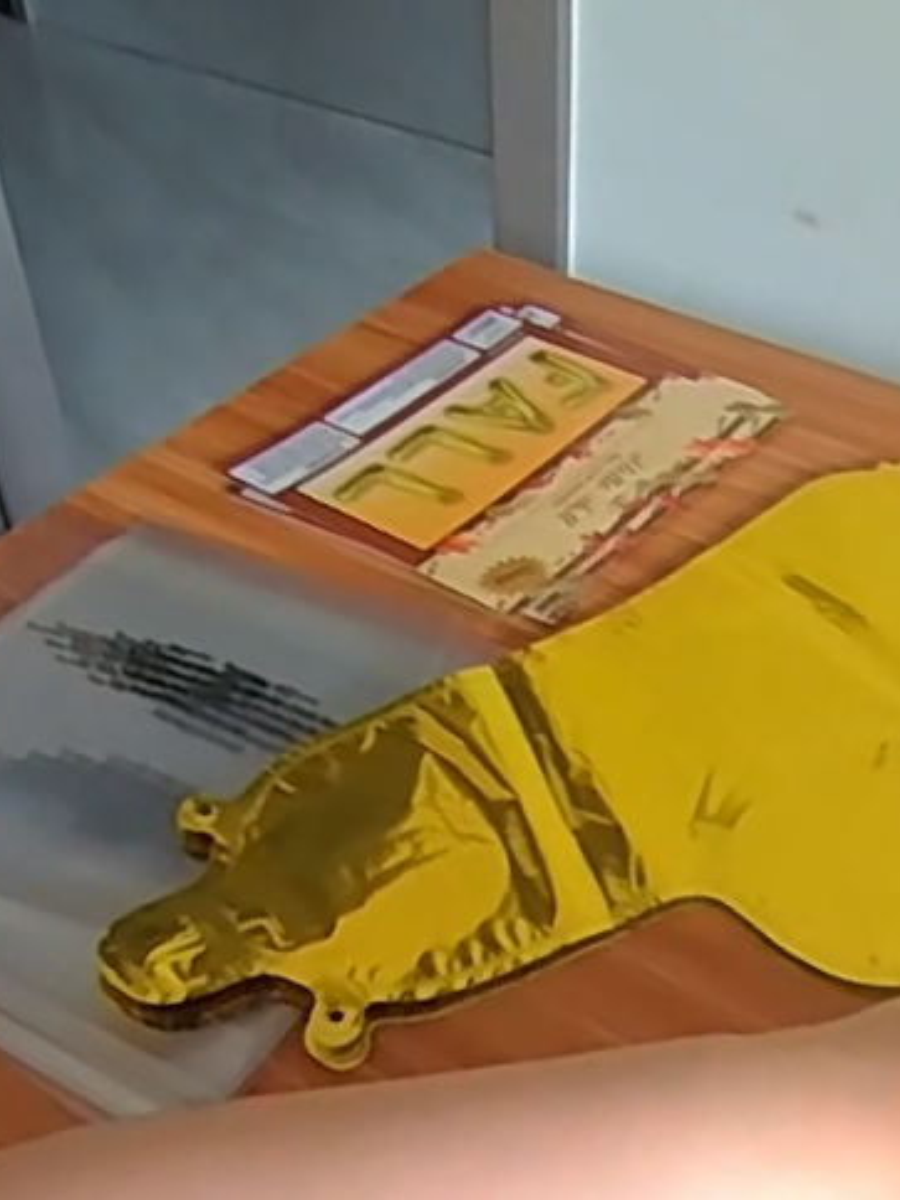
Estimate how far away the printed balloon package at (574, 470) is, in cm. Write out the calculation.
Edges: (230, 474), (781, 408)
Actual size ≈ 25.4 cm
Size in the image = √((781 − 230)² + (474 − 408)²) = 555 px
Focal length ≈ 1400 px
Distance = focal length × actual size ÷ size in the image = 1400 × 25.4 ÷ 555 = 64.1 cm
